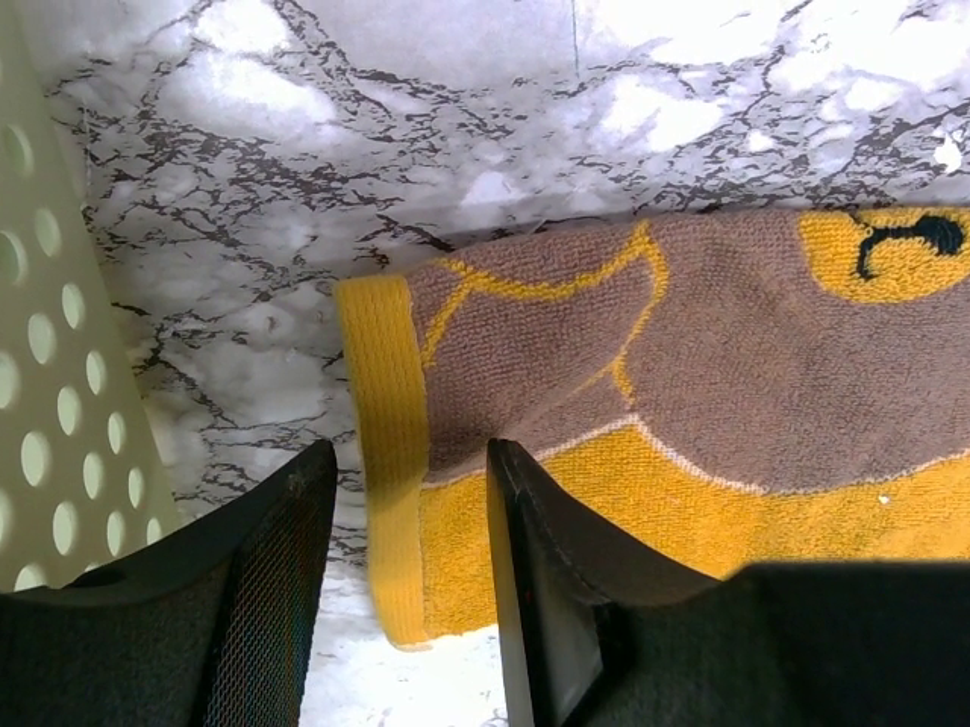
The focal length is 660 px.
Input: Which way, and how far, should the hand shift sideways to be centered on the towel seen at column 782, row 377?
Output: Roughly 0.096 m right.
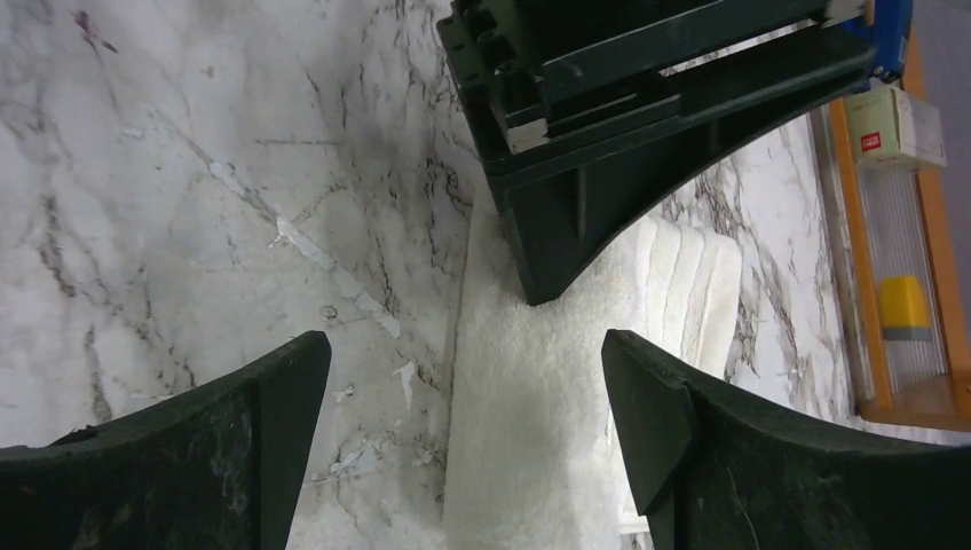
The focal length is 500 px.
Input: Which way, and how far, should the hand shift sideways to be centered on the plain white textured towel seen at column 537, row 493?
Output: Roughly 0.023 m right.
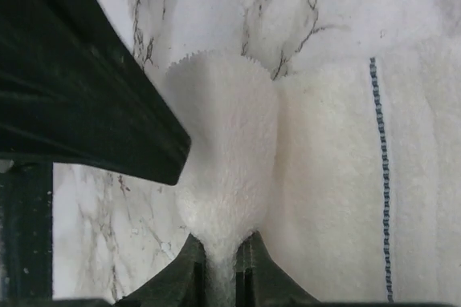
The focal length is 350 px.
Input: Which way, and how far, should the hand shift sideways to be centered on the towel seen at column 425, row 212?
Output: Roughly 0.082 m right.
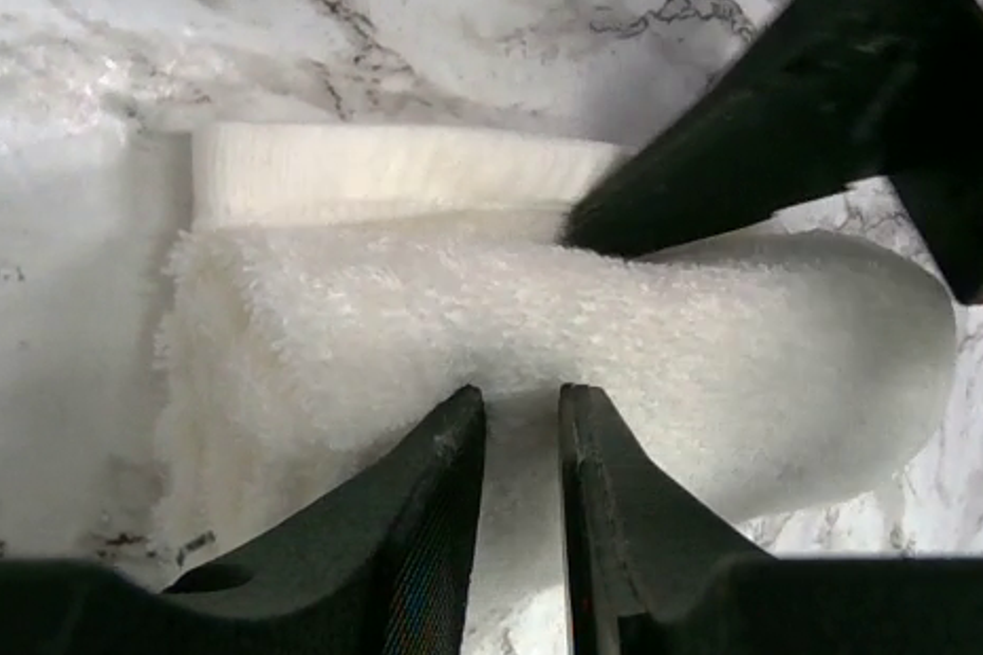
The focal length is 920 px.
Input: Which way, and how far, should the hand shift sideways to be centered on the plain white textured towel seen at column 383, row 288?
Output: Roughly 0.019 m left.
